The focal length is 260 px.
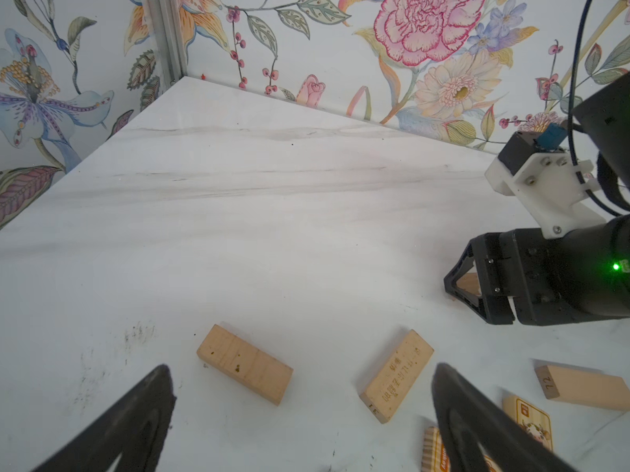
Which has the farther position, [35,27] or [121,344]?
[35,27]

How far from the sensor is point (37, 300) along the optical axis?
0.721 feet

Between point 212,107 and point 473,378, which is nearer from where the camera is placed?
point 473,378

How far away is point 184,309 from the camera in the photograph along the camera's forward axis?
0.240 metres

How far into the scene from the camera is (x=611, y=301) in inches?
6.79

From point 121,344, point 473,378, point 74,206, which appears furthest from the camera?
point 74,206

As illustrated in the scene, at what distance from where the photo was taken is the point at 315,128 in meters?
0.466

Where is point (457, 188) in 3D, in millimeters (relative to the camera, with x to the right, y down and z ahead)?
(225, -71, 431)

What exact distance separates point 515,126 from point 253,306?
59.2 centimetres

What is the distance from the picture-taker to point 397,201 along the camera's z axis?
38.6 centimetres

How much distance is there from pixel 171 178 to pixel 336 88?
0.362 meters

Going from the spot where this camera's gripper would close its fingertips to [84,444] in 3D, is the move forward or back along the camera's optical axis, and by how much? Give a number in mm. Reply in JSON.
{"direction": "back", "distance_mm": 34}

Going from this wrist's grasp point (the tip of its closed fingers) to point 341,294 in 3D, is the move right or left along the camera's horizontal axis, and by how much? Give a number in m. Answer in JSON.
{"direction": "right", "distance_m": 0.032}

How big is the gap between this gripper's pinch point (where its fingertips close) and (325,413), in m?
0.146

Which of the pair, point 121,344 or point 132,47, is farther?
point 132,47

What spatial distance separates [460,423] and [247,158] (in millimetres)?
369

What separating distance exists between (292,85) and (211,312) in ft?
1.502

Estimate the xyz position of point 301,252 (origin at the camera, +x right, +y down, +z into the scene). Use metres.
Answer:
(-0.016, 0.017, 0.301)

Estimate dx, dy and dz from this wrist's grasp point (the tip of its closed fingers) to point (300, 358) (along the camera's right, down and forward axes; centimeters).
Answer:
(-0.9, 5.1, 14.0)

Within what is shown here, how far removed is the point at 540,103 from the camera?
1.643ft

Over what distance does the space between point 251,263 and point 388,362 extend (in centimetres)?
15.8

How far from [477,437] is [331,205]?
29.6 cm

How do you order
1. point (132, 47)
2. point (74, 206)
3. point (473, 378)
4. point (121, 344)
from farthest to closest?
point (132, 47) → point (74, 206) → point (473, 378) → point (121, 344)

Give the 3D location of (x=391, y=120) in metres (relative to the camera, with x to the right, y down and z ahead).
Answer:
(0.156, -0.223, 0.552)

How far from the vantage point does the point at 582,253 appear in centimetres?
18.5

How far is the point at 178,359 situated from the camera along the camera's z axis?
8.49 inches

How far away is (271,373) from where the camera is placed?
21.0 centimetres
